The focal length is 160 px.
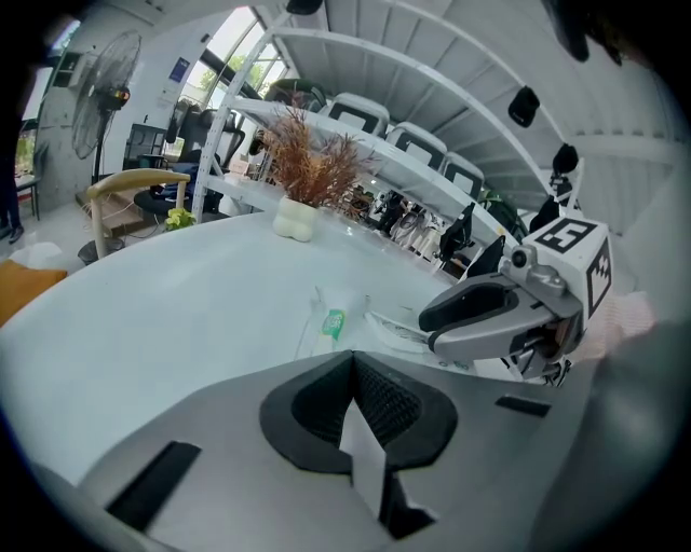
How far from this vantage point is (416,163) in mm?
510

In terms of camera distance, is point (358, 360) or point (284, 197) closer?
point (358, 360)

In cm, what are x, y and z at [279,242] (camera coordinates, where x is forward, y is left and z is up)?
(30.1, 13.5, 6.2)

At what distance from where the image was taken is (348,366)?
0.318 ft

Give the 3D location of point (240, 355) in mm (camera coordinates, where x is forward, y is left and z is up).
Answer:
(100, 80, -61)

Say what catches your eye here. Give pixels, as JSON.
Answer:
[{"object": "pack", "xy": [335, 322]}]

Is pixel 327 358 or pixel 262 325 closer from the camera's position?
pixel 327 358

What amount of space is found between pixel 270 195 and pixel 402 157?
22.36 inches

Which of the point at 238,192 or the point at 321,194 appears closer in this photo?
the point at 321,194

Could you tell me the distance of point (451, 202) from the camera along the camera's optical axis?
2.033 ft

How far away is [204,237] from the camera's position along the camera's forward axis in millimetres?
194

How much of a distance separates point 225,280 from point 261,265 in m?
0.061

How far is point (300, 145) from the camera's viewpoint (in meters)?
0.244

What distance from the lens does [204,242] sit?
0.611 feet

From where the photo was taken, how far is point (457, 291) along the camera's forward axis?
156 millimetres

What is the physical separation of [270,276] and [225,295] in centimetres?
6.7

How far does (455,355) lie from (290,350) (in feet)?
0.431

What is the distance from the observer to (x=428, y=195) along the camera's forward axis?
76.1 centimetres
